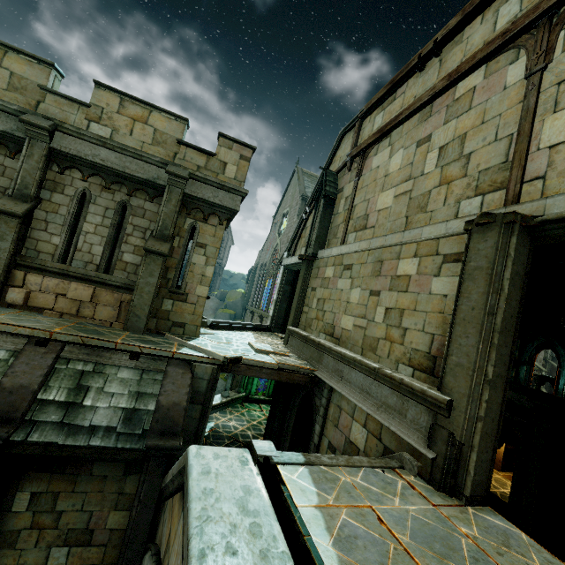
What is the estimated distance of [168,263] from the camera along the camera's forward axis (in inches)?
345

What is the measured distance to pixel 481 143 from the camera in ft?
19.6

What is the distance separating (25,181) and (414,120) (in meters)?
10.9

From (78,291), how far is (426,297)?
345 inches

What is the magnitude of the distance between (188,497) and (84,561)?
583 centimetres

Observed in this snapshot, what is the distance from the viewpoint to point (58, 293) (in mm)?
7711

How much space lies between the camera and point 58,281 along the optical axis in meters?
7.71

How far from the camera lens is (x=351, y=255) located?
9164 millimetres

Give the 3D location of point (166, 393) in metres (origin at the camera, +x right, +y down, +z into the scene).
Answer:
(-2.71, 2.58, 6.59)

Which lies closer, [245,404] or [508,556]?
[508,556]

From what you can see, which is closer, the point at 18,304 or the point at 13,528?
the point at 13,528

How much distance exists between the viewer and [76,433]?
18.3 ft

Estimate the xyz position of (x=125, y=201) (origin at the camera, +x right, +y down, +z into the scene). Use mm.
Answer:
(-4637, -2390, 8359)

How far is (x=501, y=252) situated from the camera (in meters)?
4.46

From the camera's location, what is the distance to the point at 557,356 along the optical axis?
14.0 meters

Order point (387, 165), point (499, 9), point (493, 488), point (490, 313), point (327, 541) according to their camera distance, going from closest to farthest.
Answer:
point (327, 541)
point (490, 313)
point (499, 9)
point (387, 165)
point (493, 488)

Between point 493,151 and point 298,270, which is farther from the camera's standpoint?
point 298,270

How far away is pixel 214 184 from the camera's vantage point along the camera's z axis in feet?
29.1

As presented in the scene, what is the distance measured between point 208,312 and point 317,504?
1599 inches

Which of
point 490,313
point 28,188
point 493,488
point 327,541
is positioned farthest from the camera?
point 493,488

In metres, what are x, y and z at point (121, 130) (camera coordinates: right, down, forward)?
(-4.66, -4.40, 8.16)

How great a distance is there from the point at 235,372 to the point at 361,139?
9979 millimetres

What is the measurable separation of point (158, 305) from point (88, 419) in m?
3.56
